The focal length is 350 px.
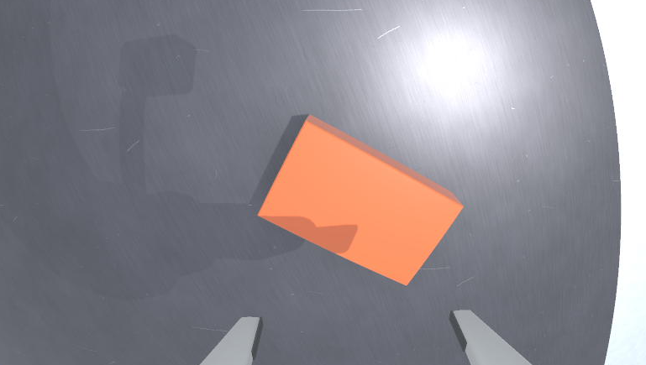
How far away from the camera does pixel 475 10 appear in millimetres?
198

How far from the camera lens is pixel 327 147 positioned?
206mm

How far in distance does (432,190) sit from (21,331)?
1.843 feet

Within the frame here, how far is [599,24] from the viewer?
896 millimetres

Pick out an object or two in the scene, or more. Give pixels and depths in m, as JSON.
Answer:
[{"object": "box", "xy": [359, 202], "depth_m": 0.217}]

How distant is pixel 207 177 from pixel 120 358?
10.74 inches

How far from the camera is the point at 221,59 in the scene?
0.218 meters

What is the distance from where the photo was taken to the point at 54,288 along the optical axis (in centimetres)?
30.1

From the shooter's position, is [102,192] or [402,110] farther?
[102,192]

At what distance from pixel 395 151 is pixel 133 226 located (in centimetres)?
21.9

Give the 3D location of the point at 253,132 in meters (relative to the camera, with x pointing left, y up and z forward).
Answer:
(0.048, 0.034, 0.234)

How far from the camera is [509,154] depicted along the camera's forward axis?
0.229 meters

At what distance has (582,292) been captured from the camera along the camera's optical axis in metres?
0.268

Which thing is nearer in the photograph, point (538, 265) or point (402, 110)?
point (402, 110)

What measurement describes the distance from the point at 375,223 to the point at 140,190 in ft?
0.598

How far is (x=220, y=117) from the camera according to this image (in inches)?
9.12

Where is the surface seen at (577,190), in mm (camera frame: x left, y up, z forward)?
(-208, -8, 235)
